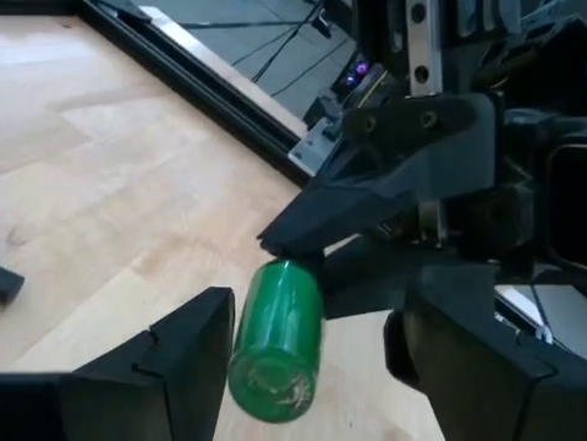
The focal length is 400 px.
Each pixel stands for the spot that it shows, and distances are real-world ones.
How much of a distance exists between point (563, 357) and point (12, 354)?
0.208 m

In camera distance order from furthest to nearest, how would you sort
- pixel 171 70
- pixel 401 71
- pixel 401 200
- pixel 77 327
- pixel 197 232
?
pixel 171 70 → pixel 197 232 → pixel 77 327 → pixel 401 71 → pixel 401 200

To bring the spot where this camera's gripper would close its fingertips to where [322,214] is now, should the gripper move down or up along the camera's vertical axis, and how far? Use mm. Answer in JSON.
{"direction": "up", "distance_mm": 22}

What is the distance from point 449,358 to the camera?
0.270 ft

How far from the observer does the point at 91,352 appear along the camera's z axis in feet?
0.640

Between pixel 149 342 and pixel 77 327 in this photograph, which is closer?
pixel 149 342

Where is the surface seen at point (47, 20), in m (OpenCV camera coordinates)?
(-0.249, -0.202, 0.391)

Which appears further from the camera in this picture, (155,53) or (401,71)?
(155,53)

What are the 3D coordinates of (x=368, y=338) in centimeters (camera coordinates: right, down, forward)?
(6.2, 9.7, 32.8)

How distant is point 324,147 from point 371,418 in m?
0.326

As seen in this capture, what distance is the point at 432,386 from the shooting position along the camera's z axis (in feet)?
0.294

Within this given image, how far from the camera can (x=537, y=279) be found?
139mm

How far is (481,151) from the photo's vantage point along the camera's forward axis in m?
0.119

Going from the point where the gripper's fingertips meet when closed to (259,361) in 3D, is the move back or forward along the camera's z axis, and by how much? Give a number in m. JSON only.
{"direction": "back", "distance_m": 0.025}

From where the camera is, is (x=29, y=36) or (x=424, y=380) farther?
(x=29, y=36)

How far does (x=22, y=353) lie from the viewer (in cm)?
17.7

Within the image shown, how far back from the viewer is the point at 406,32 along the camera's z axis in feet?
0.470

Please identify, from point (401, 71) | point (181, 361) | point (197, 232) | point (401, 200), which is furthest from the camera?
point (197, 232)

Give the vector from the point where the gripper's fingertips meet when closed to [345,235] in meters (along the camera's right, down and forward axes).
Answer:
(0.009, -0.016, 0.007)

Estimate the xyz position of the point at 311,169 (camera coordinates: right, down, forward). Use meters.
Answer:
(0.019, -0.056, 0.436)

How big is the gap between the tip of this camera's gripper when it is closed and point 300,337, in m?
0.022

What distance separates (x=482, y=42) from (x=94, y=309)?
0.712 ft

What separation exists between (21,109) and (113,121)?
0.228ft

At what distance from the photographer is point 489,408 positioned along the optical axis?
2.74 inches

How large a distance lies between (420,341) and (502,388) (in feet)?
0.095

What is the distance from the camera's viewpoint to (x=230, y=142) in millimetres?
428
